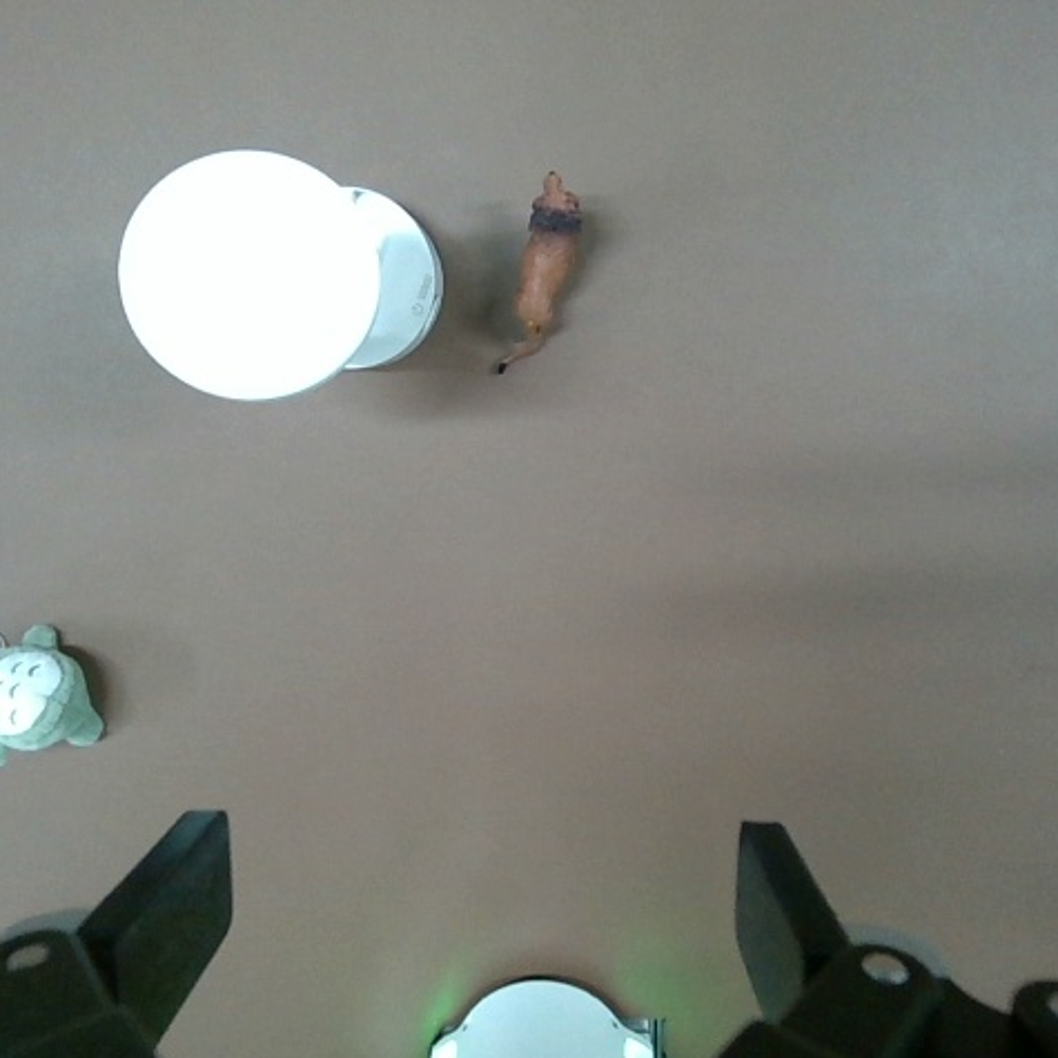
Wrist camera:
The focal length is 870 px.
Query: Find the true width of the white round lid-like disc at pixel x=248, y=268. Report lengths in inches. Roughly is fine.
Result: 5
